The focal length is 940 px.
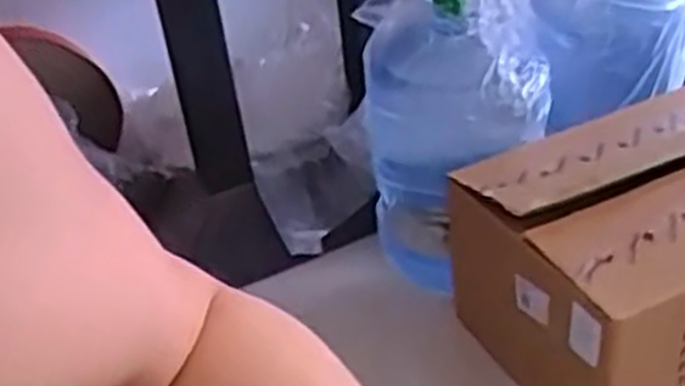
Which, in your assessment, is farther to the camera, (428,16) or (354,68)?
(354,68)

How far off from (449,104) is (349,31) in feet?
1.09

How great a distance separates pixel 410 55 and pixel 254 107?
1.616 ft

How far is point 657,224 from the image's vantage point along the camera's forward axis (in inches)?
44.54

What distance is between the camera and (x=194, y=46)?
1483 millimetres

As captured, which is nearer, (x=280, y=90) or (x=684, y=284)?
(x=684, y=284)

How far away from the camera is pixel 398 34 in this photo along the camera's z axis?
4.535ft

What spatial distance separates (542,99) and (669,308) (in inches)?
15.21

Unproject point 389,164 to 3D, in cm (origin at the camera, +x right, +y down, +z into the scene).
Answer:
(7.1, -4.1, 139.6)

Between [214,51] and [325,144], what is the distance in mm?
242

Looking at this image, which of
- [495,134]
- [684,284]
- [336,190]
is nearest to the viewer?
[684,284]

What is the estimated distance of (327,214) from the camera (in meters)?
1.66

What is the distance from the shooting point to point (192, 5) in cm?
145.0

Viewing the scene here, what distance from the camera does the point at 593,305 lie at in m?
1.05

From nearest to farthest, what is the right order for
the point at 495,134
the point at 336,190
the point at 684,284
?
1. the point at 684,284
2. the point at 495,134
3. the point at 336,190

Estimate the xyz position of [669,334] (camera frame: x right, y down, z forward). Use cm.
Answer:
(37.4, 16.1, 105.1)

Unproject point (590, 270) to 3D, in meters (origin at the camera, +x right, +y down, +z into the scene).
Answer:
(0.286, 0.089, 1.070)

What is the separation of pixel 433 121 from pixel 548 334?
1.103 ft

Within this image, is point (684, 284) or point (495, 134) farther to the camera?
point (495, 134)

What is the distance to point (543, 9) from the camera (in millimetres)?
1529

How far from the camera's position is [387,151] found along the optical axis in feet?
4.56

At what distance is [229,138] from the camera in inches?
62.38

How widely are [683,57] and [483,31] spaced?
0.44m
